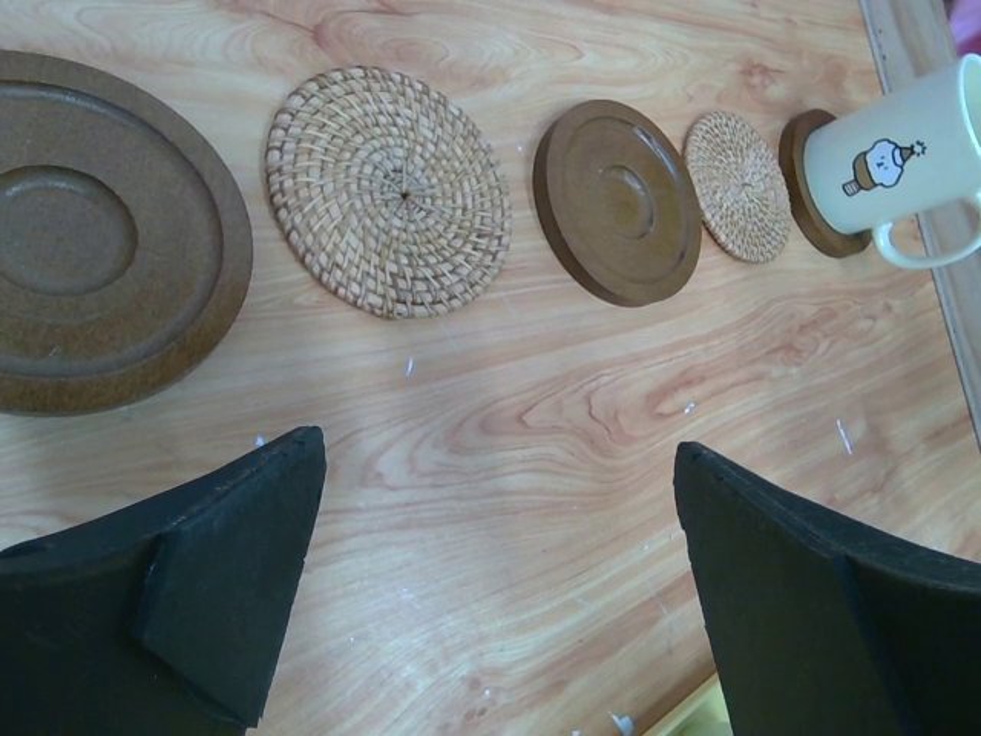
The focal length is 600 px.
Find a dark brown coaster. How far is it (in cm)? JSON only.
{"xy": [92, 253], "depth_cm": 18.3}
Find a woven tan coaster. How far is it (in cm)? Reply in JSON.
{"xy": [388, 189], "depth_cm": 24.4}
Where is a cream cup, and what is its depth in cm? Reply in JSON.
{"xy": [897, 161], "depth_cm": 36.9}
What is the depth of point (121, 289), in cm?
18.4
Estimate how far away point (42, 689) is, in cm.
6.3
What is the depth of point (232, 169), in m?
0.216
